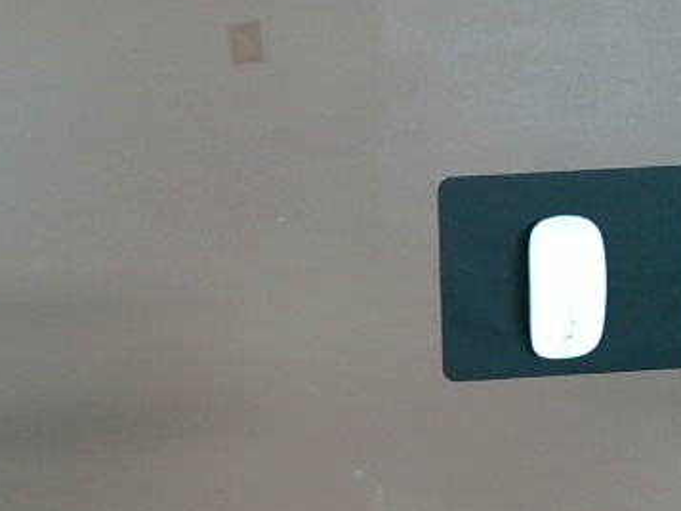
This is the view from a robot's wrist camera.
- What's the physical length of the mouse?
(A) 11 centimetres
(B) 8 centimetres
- (A)
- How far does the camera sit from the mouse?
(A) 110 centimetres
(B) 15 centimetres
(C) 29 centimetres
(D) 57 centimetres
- (D)
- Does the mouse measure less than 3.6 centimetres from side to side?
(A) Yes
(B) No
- (B)
